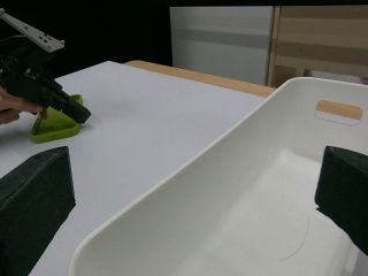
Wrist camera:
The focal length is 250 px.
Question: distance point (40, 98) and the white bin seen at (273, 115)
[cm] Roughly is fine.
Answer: Roughly 32 cm

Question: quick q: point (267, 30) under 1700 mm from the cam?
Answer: Yes

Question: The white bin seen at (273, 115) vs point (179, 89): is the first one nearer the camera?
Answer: Yes

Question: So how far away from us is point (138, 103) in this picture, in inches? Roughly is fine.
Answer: Roughly 19 in

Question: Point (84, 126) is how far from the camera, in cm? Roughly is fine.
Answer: Roughly 41 cm

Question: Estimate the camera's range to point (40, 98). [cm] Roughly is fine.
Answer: Roughly 35 cm

